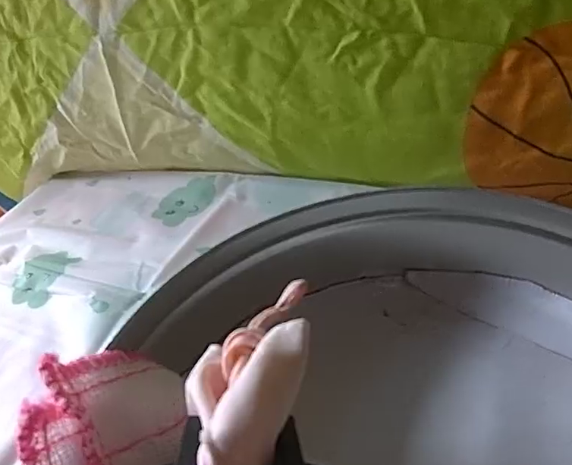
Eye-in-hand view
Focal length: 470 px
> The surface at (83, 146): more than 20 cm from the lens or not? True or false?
true
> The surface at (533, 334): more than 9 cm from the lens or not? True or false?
true
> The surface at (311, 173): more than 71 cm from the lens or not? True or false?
false
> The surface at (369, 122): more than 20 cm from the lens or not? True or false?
true
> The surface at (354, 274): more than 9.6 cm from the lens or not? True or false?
true
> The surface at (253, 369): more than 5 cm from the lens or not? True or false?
true
